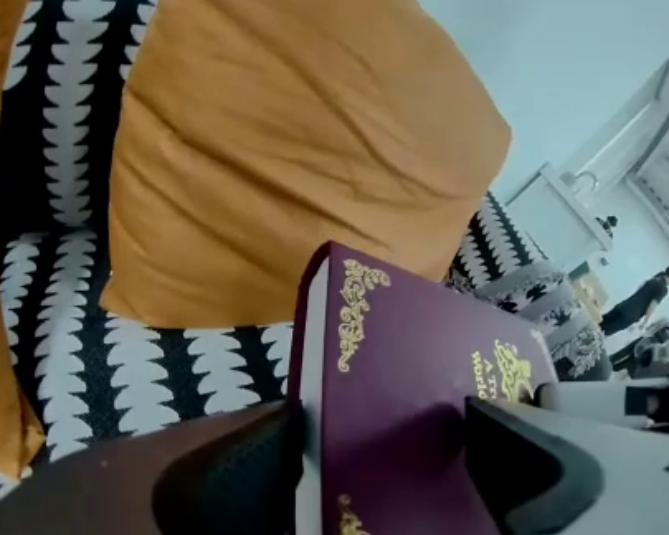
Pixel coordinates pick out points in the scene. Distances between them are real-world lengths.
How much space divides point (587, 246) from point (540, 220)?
25.5 centimetres

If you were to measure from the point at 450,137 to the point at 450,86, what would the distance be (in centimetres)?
5.9

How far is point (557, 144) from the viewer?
0.76 metres

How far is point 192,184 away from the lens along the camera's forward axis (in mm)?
155

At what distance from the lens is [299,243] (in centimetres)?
20.8

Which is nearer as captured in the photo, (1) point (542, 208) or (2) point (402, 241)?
(2) point (402, 241)

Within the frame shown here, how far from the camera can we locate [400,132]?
20.7cm

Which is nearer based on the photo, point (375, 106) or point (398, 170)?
point (375, 106)

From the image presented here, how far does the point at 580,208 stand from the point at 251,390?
135.3 centimetres

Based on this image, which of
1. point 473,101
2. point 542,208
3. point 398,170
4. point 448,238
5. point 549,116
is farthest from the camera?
point 542,208

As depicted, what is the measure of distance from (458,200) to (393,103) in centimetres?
20.8

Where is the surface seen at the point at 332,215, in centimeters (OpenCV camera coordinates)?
(-0.2, -4.5, 21.3)

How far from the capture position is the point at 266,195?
0.18 metres

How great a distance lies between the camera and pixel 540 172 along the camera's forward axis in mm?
894

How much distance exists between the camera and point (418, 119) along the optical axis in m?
0.21

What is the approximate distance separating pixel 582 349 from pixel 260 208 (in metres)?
0.55

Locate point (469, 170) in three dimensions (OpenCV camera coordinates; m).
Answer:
(0.192, -0.145, 0.313)

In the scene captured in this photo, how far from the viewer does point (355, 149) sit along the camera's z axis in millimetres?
192

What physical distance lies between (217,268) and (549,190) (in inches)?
52.62

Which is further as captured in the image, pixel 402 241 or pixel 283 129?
pixel 402 241

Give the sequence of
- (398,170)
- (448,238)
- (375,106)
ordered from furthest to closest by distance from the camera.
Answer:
(448,238), (398,170), (375,106)

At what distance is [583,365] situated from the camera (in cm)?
29.5

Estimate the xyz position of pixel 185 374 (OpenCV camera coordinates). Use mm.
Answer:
(-124, 84, 186)
